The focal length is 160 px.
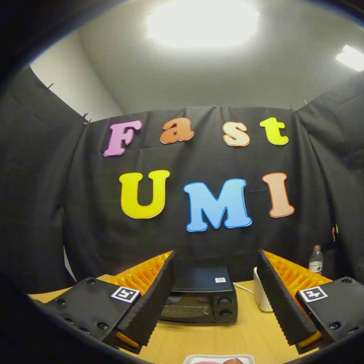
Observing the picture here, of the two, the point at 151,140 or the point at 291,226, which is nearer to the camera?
the point at 291,226

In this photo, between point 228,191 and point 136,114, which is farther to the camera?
point 136,114

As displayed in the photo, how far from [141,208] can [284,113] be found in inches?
50.79

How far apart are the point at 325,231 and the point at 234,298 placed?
2.433 feet

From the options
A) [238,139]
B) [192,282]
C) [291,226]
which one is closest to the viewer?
[192,282]

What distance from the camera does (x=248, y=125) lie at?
1005 mm

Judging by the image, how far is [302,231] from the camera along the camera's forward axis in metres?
0.708

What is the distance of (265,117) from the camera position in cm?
101.1

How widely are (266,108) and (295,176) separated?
67.6cm

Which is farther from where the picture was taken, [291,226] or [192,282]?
[291,226]

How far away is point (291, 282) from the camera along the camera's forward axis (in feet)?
0.220

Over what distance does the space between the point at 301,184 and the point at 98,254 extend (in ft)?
4.501

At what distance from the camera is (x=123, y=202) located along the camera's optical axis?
935 millimetres

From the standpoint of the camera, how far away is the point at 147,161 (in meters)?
1.013

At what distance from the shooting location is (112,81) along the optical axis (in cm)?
166.8

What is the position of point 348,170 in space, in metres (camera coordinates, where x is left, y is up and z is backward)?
(-0.871, 0.079, -0.515)

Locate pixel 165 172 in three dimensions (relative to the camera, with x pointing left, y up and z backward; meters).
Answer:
(0.097, 0.063, -0.970)

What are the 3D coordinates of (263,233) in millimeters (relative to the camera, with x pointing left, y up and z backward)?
(-429, -329, -762)

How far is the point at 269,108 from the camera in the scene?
3.401ft

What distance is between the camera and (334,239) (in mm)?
555

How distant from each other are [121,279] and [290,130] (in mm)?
1270

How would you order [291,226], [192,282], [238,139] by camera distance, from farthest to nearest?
[238,139] → [291,226] → [192,282]

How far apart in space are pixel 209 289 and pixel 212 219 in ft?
1.616
